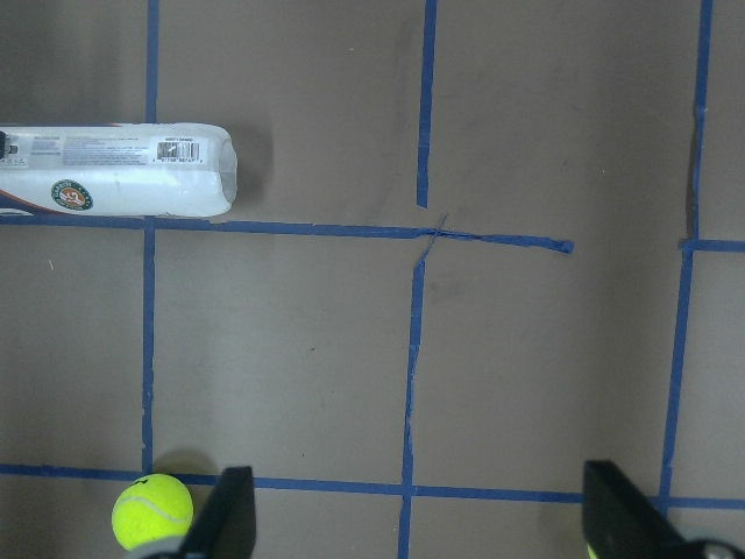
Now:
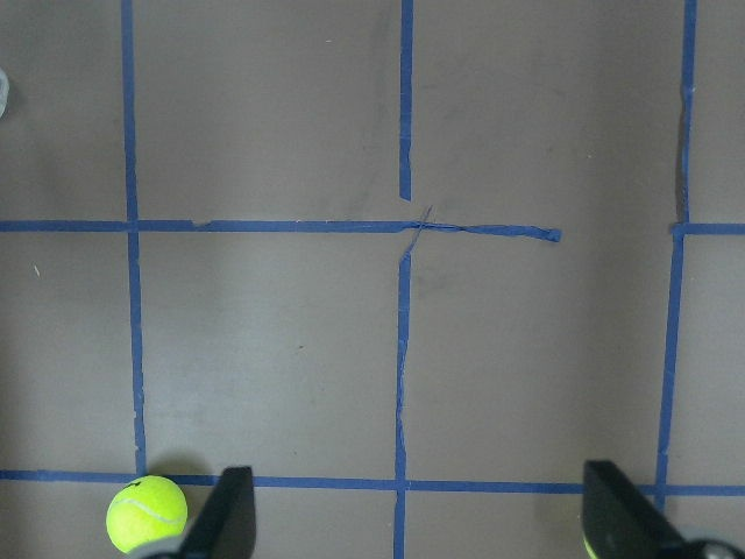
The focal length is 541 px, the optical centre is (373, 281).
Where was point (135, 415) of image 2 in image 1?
[143, 412]
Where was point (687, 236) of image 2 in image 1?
[696, 253]
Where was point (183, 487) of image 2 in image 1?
[189, 486]
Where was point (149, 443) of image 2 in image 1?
[156, 441]
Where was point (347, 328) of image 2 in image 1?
[359, 332]
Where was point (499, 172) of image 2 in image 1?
[515, 183]
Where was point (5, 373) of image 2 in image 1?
[13, 366]
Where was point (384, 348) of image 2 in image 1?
[396, 353]
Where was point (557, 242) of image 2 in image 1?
[569, 254]
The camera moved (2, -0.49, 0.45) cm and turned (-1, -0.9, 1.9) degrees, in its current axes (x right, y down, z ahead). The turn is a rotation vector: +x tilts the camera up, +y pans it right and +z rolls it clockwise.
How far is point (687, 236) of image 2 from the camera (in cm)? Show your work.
Match in image 1: (696, 253)
Lens distortion: small
Without the rotation = (696, 253) rotated by (1, 0.9, -1.9) degrees = (707, 232)
Disparity in x = 707 − 687 = 20 px
Pixels from centre = 707 − 373 = 334 px
Depth = (focal length × move right − pixels from centre × move ahead) ÷ disparity = (541 × 2 − 334 × 0.45) ÷ 20 = (1082 − 150.3) ÷ 20 = 931.7 ÷ 20 = 46.6 cm
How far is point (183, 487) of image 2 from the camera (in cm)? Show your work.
Match in image 1: (189, 486)
Lens distortion: small
Without the rotation = (189, 486) rotated by (1, 0.9, -1.9) degrees = (206, 480)
Disparity in x = 206 − 183 = 23 px
Pixels from centre = 206 − 373 = -167 px
Depth = (focal length × move right − pixels from centre × move ahead) ÷ disparity = (541 × 2 − (-167) × 0.45) ÷ 23 = (1082 − (-75.15)) ÷ 23 = 1157.15 ÷ 23 = 50.3 cm
